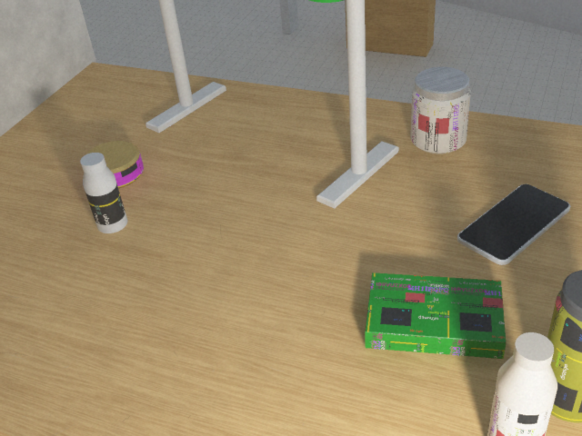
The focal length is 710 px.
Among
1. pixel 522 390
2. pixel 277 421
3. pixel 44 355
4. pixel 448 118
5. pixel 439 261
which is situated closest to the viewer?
pixel 522 390

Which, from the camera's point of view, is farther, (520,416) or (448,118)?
(448,118)

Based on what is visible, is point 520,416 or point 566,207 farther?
point 566,207

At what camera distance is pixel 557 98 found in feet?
8.398

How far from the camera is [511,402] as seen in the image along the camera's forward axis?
591 mm

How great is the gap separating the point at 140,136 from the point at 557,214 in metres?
0.645

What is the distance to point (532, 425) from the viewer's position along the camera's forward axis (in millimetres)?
601

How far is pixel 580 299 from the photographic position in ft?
1.966

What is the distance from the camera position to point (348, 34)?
2.843 feet

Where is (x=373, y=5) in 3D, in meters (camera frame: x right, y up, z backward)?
(0.329, 0.849, -2.824)

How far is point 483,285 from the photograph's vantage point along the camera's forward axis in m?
0.791

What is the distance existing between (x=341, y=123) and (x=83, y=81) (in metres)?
0.511

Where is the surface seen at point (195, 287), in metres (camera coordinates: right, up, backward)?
(-0.118, -0.085, -0.865)

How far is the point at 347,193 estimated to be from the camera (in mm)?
972

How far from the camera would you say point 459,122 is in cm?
100.5

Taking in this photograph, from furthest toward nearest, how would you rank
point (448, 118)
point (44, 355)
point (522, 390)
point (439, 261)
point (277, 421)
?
point (448, 118)
point (439, 261)
point (44, 355)
point (277, 421)
point (522, 390)

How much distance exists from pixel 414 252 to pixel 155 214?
36.1cm

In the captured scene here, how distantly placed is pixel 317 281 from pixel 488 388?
0.783ft

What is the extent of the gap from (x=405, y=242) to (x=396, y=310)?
0.473ft

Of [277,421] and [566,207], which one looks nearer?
[277,421]

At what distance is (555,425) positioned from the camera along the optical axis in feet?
2.231

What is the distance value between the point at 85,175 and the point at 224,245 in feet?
0.653

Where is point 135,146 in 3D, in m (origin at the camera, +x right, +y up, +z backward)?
(-0.233, 0.107, -1.056)
